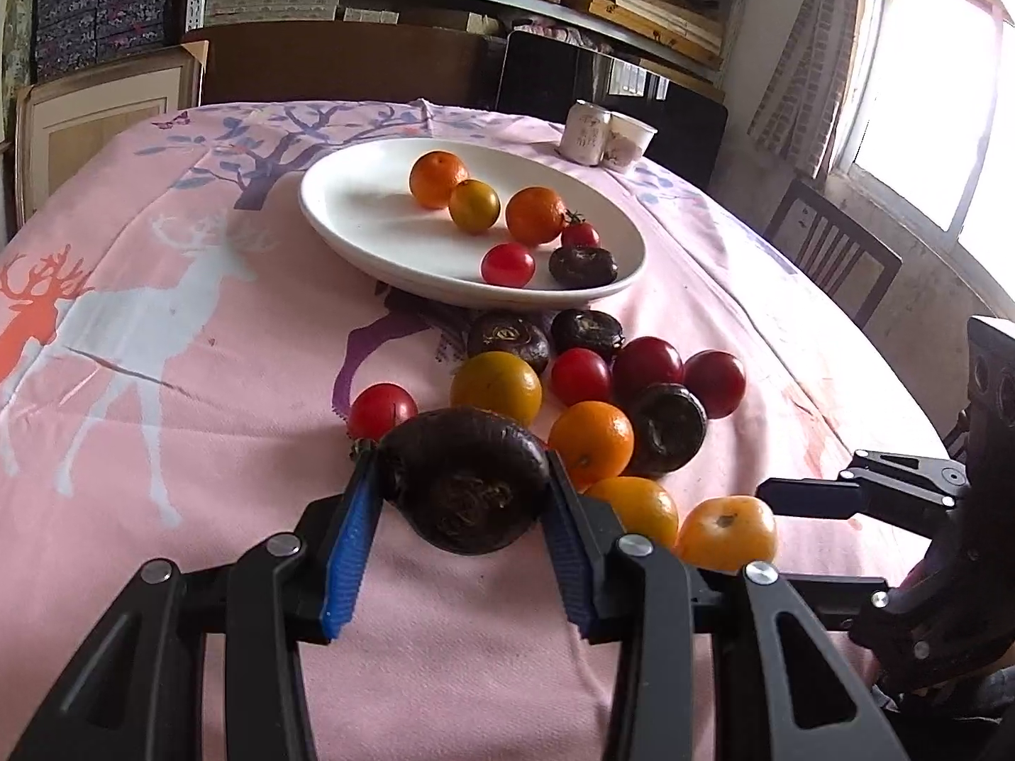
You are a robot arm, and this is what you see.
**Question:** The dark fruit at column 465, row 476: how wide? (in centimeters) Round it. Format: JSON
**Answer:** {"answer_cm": 4}

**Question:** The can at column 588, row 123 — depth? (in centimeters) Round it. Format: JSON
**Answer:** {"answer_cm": 54}

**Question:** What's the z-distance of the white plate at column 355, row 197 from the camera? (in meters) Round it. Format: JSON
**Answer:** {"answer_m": 0.32}

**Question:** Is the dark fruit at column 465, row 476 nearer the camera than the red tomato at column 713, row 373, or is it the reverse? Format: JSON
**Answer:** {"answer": "dark fruit"}

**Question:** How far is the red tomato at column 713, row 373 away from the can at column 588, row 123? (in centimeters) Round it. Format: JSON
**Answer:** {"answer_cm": 48}

